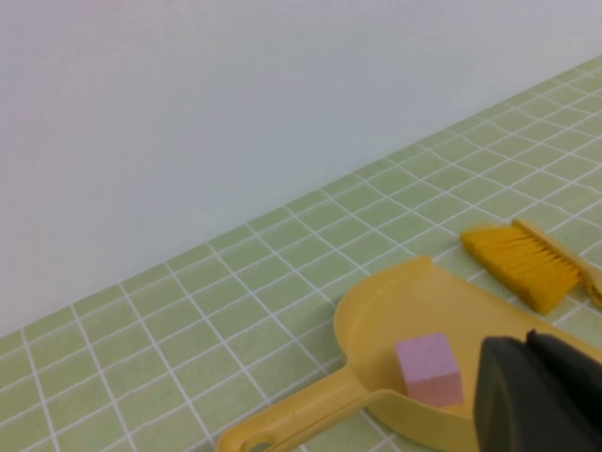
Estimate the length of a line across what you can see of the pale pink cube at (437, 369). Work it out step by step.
Physical size ≈ 3.7 cm
Opposite edges: (403, 378), (457, 365)
Size in the image = √((457 - 403)² + (378 - 365)²) = 56 px
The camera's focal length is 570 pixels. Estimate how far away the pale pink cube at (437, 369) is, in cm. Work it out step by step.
Distance = focal length × physical size / size in the image = 570 × 3.7 / 56 = 37.7 cm
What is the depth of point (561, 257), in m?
0.476
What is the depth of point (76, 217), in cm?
52.7
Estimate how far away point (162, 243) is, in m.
0.588
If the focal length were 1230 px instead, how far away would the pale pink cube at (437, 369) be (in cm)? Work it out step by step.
Distance = focal length × physical size / size in the image = 1230 × 3.7 / 56 = 81.3 cm
